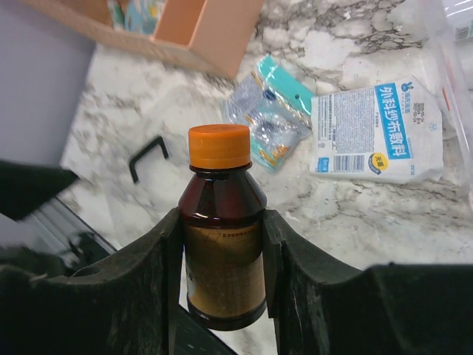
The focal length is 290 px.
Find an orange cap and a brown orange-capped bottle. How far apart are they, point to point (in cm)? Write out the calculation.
Orange cap: at (217, 146), depth ≈ 12.4 cm
Brown orange-capped bottle: at (222, 203), depth ≈ 12.6 cm
Offset across the image ≈ 2.4 cm
Depth offset = 12.6 − 12.4 = 0.2 cm
Distance = √(offset across the image² + depth offset²) = √(2.4² + 0.2²) = 2.4 cm
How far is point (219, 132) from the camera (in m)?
0.124
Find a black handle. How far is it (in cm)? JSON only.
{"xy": [158, 140], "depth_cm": 40.4}
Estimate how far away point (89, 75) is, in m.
0.557
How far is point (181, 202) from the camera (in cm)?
13.8
